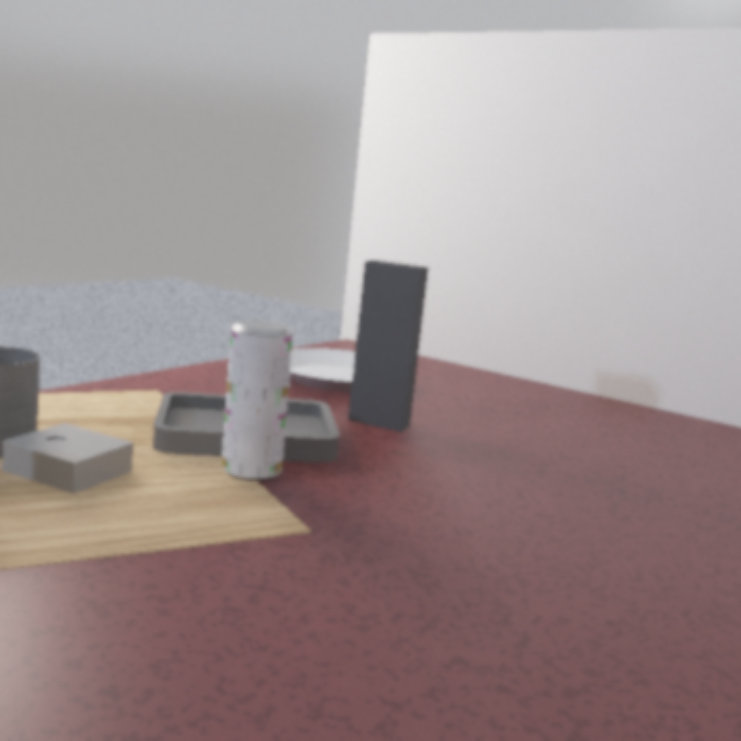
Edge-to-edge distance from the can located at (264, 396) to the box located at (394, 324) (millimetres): 192 mm
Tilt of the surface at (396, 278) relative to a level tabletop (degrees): 90 degrees
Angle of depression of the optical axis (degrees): 12 degrees
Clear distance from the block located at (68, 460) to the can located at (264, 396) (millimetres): 77 mm
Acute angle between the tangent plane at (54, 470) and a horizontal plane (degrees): 89 degrees
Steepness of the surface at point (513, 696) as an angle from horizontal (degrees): 0 degrees
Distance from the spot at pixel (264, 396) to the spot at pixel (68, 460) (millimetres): 165 mm
